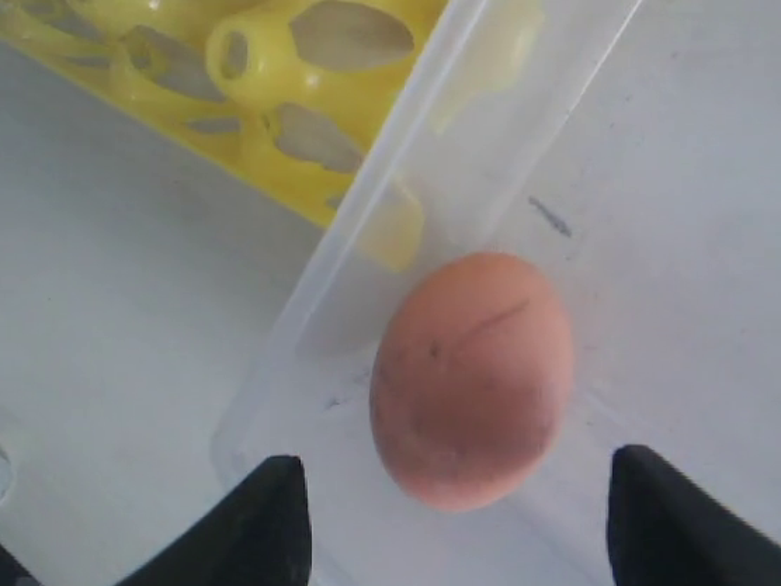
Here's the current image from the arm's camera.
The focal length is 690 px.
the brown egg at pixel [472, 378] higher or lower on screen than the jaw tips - Higher.
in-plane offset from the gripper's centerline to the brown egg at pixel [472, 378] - Right: 0.4 cm, up: 1.2 cm.
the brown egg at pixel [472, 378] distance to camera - 14.0 cm.
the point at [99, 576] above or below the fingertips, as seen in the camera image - Below.
